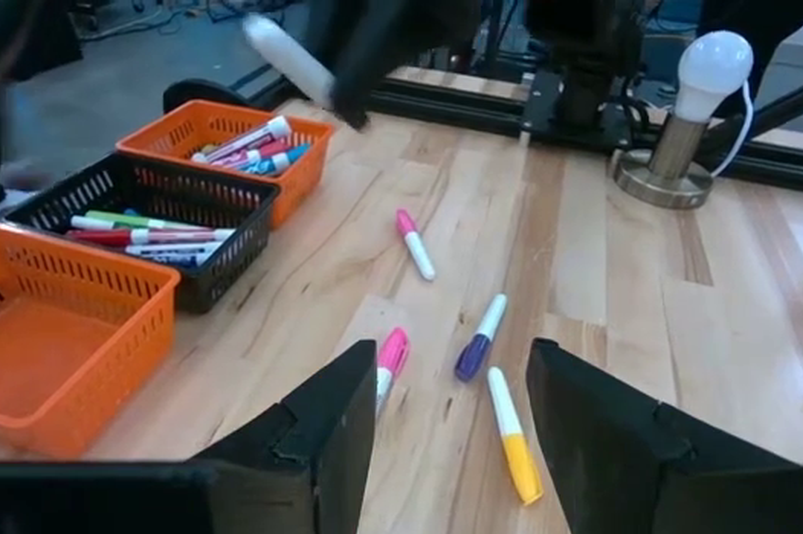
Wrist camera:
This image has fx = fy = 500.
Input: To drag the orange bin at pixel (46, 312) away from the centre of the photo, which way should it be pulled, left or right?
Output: left
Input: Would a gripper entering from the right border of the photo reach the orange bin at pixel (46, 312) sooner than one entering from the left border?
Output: no
